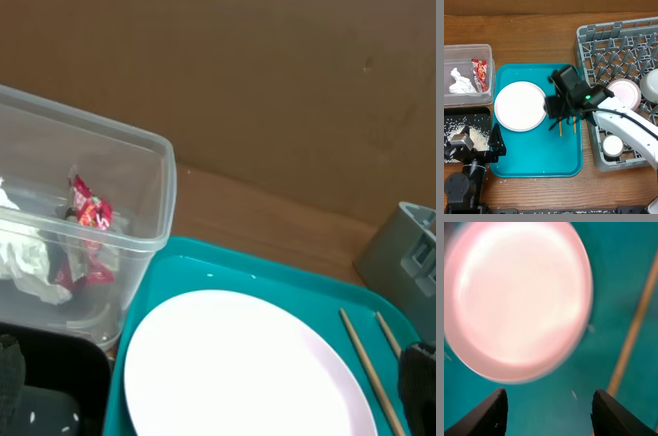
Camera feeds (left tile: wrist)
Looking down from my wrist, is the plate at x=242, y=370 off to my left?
No.
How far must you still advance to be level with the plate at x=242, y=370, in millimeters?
150
